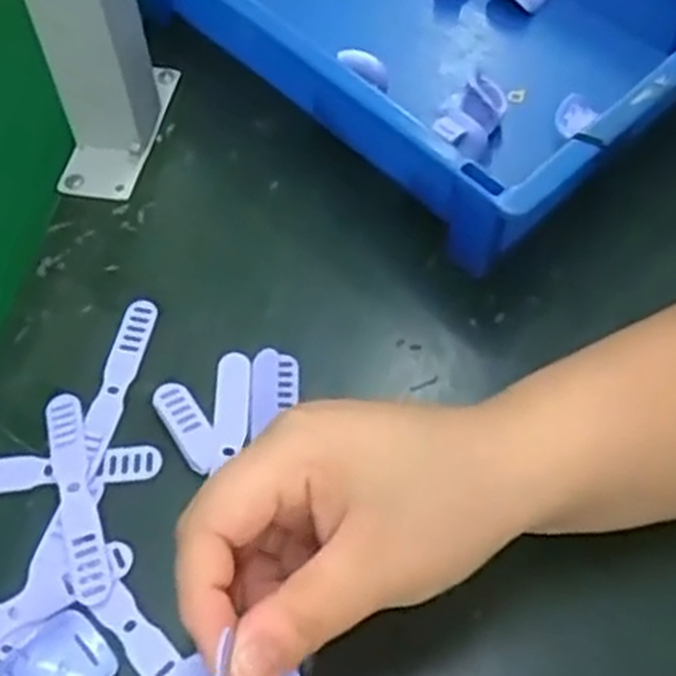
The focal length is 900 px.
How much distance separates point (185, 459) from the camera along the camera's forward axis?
0.399 metres

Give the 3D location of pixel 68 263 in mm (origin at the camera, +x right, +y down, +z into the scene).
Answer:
(-133, -39, 453)

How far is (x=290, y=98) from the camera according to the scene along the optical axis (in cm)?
49.1

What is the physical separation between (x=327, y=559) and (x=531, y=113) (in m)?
0.302

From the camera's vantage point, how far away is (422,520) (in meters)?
0.288

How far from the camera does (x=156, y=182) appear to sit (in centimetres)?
48.0

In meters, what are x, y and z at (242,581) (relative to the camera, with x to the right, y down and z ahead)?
(-0.031, 0.078, 0.311)

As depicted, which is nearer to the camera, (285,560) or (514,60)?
(285,560)

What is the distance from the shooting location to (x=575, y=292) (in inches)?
17.85

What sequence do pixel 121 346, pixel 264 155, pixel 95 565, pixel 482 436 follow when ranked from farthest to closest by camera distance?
pixel 264 155, pixel 121 346, pixel 95 565, pixel 482 436

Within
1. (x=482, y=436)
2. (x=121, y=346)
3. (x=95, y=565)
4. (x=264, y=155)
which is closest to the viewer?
(x=482, y=436)

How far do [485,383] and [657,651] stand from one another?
12.8 centimetres

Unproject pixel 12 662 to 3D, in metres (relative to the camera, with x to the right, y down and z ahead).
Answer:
(-0.118, 0.115, 0.351)

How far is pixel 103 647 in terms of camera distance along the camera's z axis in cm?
36.2

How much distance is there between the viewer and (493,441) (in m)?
0.298

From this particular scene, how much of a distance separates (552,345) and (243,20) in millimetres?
230

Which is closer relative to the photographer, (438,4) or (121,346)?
(121,346)

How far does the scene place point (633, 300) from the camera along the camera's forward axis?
45.6cm

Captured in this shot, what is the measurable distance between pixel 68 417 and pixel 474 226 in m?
0.205

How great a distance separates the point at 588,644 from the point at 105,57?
34.0 cm

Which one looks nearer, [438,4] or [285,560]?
[285,560]

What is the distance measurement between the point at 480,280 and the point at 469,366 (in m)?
0.045

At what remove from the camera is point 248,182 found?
1.577 feet
